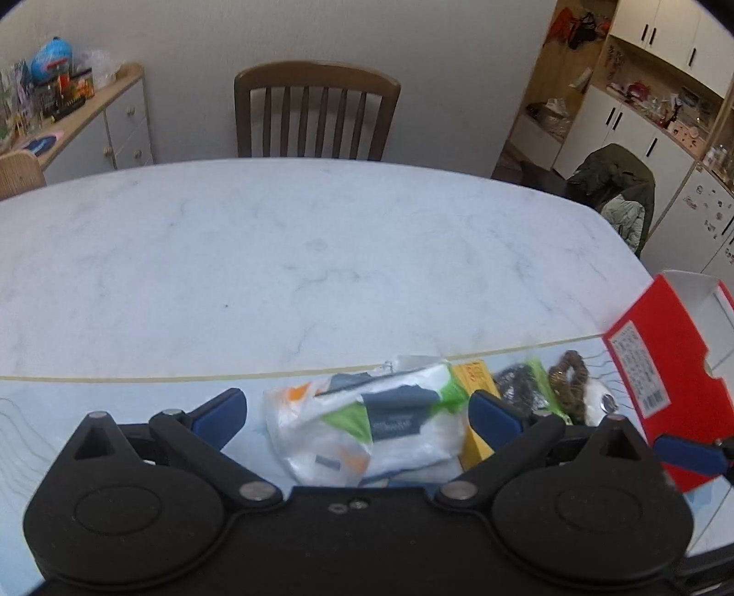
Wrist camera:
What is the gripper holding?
The gripper doesn't appear to be holding anything.
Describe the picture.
A black gripper with blue pads is above a pale marble-patterned table with a white plastic package, other small items and a red box near its edge, with a wooden chair and white cabinets behind.
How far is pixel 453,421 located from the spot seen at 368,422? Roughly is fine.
63 millimeters
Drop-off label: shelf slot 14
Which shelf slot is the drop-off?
The drop-off is shelf slot 14.
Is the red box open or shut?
The red box is open.
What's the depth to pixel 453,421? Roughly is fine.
203 millimeters
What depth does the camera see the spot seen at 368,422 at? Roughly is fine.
172 millimeters
